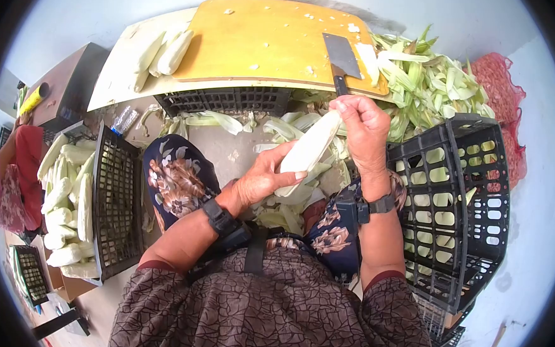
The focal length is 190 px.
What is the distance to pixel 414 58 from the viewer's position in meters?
0.39

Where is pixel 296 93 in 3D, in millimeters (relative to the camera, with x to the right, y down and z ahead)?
(73, -315, 721)

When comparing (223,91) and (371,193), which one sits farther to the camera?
(223,91)

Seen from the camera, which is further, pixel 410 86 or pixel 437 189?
pixel 410 86

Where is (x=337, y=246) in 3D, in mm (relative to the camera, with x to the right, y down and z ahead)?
(117, 143, 347)

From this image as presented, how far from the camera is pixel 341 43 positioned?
468mm

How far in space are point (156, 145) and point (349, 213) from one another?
321mm

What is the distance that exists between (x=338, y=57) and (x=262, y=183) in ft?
1.38

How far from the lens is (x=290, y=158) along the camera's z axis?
1.034 feet

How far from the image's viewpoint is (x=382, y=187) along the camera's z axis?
253 mm

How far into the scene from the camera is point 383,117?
8.82 inches

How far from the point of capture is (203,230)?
27.5 cm

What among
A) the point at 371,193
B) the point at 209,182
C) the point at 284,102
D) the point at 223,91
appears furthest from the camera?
the point at 284,102

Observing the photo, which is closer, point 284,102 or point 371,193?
point 371,193

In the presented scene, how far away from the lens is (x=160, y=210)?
284mm

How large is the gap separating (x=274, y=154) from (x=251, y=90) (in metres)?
0.36

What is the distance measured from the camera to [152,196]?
0.28m

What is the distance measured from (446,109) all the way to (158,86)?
0.89 m

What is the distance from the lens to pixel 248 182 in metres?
0.29

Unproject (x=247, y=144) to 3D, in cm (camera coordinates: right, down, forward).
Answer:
(-11.2, -10.8, 70.3)

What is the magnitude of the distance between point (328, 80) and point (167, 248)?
1.613ft

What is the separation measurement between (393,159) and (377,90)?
19.3 cm

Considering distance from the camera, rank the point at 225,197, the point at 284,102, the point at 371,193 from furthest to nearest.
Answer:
the point at 284,102, the point at 225,197, the point at 371,193
